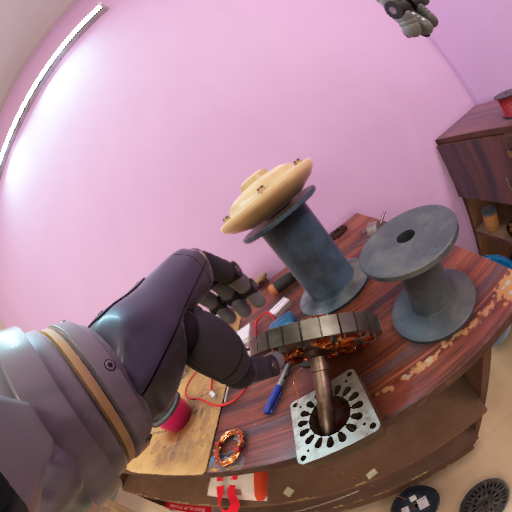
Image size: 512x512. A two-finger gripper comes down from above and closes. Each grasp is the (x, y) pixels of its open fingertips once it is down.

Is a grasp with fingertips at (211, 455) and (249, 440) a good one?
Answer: Yes

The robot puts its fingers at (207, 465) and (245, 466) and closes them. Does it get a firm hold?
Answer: No

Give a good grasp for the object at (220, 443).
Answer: [[209, 449], [254, 444]]

